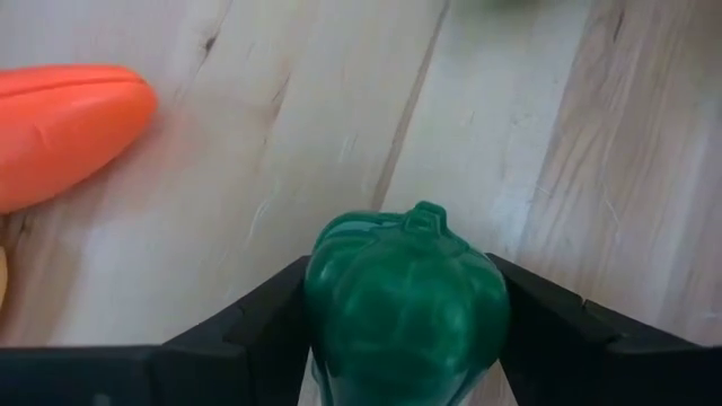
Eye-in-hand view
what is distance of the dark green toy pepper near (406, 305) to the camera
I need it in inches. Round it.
3 inches from the camera.
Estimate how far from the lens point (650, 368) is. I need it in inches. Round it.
Maybe 2 inches.
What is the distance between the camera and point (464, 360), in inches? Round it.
Maybe 3 inches.
